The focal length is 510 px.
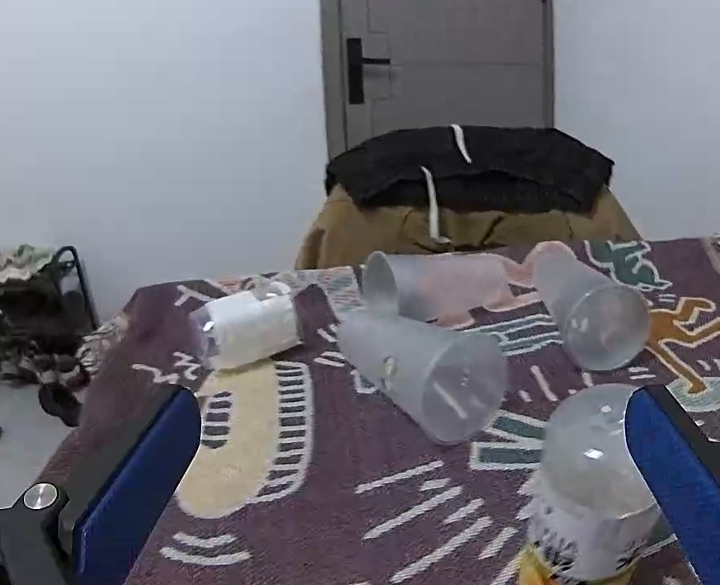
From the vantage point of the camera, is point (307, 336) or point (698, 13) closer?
point (307, 336)

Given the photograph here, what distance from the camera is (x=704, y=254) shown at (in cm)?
60.9

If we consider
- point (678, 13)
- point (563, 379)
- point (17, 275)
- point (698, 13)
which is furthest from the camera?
point (17, 275)

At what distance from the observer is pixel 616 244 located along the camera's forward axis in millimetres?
638

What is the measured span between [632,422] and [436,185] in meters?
0.762

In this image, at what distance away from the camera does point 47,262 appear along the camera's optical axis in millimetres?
1642

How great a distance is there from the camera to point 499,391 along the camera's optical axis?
383mm

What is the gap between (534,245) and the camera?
0.635 meters

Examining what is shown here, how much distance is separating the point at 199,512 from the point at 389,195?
621 millimetres

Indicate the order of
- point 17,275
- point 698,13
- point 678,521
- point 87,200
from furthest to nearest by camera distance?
1. point 87,200
2. point 17,275
3. point 698,13
4. point 678,521

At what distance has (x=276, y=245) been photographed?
189.8 cm

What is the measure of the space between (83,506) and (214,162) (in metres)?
1.805

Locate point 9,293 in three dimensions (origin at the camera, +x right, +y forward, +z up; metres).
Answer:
(-1.382, 1.654, -0.044)

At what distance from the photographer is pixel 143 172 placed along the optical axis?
67.29 inches

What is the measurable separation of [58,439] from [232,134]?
124.0 cm

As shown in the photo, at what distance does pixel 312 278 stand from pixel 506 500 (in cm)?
37.5

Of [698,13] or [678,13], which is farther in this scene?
[678,13]

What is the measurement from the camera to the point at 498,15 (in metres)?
1.646

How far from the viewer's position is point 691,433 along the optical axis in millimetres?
81

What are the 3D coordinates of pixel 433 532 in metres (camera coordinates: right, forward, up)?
(0.043, 0.297, -0.154)

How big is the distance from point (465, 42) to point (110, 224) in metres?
1.501

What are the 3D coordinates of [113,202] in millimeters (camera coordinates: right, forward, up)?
(-936, 1735, 313)
